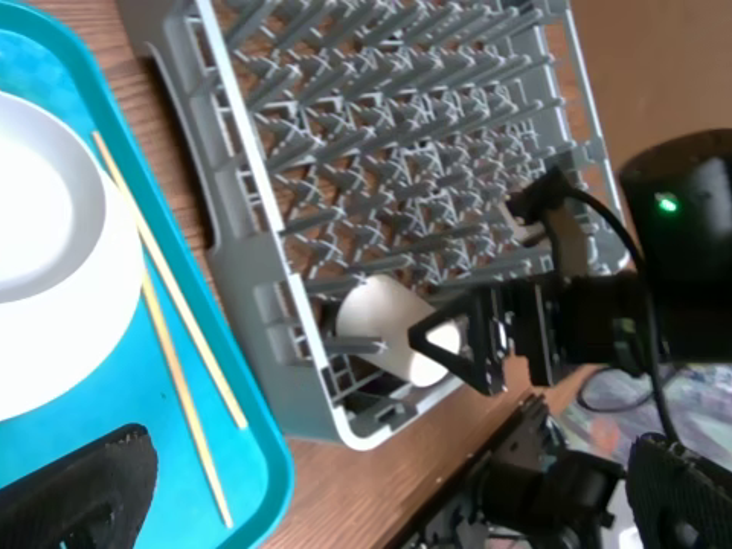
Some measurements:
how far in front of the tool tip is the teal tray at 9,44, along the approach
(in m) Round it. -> 0.28 metres
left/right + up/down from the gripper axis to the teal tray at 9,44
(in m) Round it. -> left by 0.25 metres / up by 0.07 metres
